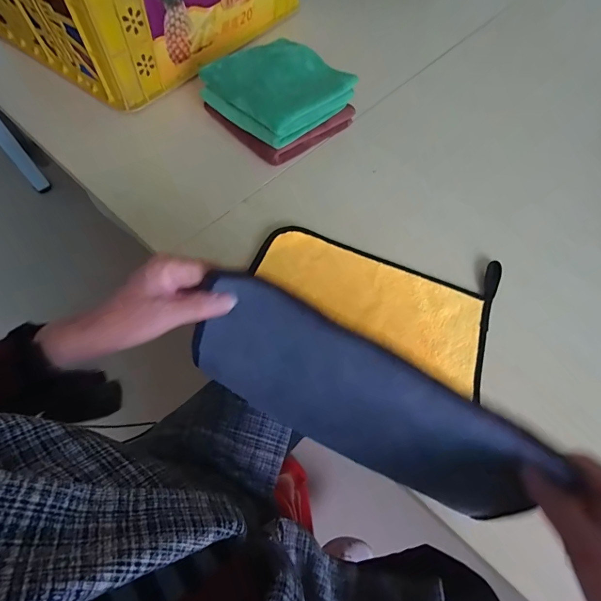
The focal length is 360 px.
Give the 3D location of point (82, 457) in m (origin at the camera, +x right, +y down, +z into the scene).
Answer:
(-0.131, 0.094, 0.216)

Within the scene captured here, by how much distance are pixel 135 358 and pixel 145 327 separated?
0.470 metres

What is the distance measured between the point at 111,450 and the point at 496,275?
453 mm

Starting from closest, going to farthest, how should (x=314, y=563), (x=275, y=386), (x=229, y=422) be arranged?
(x=275, y=386) → (x=314, y=563) → (x=229, y=422)

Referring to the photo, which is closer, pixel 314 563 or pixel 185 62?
pixel 314 563

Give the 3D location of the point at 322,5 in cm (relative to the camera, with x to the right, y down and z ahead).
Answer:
(4.4, -59.3, 72.4)

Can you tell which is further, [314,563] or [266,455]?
[266,455]

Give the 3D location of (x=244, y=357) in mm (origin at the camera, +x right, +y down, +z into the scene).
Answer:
(-50, 50, 319)

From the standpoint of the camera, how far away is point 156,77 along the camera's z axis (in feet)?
1.955

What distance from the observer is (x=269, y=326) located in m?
0.291

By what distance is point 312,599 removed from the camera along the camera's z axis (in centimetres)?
40.2

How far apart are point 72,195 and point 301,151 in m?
1.614

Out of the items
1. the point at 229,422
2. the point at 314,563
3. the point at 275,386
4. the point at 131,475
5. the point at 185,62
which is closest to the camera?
the point at 131,475

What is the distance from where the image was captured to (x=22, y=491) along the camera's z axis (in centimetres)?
17.0

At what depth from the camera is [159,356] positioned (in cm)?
69.7

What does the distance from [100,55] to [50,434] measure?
1.789ft

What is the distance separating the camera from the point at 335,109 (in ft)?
1.773

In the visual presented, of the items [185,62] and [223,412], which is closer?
[223,412]

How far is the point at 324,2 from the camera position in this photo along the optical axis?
728 mm

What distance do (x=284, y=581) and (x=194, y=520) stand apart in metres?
0.062

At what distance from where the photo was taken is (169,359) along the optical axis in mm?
701

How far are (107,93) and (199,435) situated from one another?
54.9 centimetres

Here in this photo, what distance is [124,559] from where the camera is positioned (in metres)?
0.168
